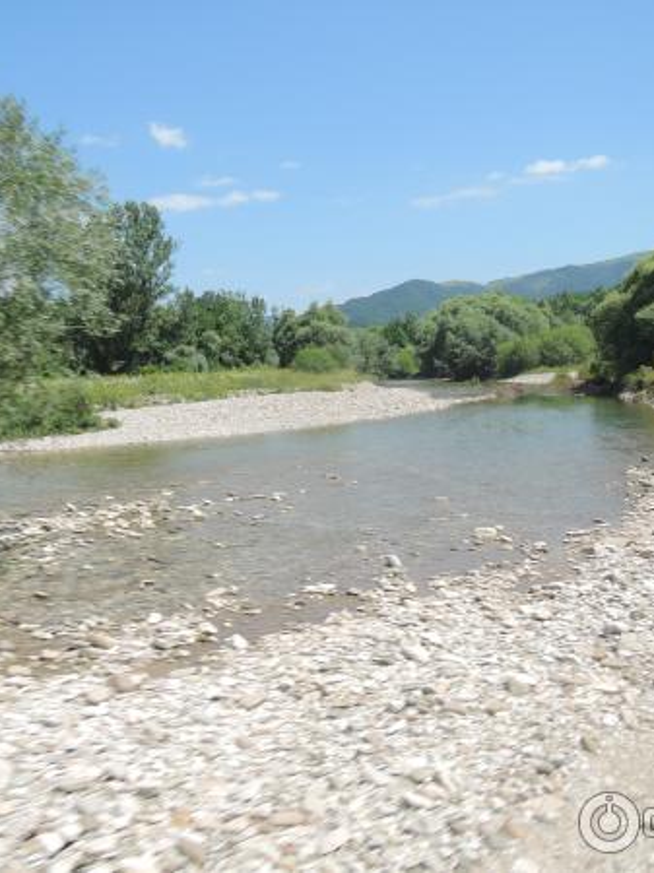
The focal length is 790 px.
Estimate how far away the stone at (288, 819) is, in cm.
620.7
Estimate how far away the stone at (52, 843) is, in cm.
584.8
